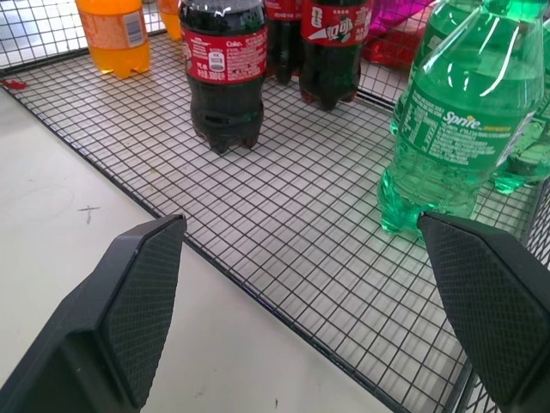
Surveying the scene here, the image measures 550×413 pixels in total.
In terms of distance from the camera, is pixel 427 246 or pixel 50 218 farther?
pixel 50 218

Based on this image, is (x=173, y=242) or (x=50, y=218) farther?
(x=50, y=218)

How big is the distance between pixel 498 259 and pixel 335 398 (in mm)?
127

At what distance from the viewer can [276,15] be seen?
1.060ft

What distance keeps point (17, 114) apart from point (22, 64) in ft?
0.356

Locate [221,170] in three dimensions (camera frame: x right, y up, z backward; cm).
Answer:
(-4.2, 2.9, -28.2)

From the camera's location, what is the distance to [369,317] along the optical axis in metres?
0.196

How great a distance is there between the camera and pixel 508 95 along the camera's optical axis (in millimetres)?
158

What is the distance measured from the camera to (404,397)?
6.42 inches

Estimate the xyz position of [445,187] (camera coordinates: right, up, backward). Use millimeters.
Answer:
(103, 11, -199)

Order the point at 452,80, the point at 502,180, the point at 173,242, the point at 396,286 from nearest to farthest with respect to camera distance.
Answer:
the point at 173,242 < the point at 452,80 < the point at 396,286 < the point at 502,180

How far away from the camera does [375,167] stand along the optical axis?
0.299m

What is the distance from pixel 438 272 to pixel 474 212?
0.667ft

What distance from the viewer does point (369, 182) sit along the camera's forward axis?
0.284m

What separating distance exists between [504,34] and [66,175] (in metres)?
0.295

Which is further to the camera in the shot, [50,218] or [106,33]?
[106,33]

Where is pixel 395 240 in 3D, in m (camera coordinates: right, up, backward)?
(0.089, -0.025, -0.241)

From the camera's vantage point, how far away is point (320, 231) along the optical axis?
0.790 feet

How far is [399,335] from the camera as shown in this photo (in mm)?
189

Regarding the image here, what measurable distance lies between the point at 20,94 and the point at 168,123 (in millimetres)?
169

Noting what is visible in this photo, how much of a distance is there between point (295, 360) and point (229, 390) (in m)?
0.037

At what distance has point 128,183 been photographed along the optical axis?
261 millimetres

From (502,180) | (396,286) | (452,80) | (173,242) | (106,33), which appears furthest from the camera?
(106,33)
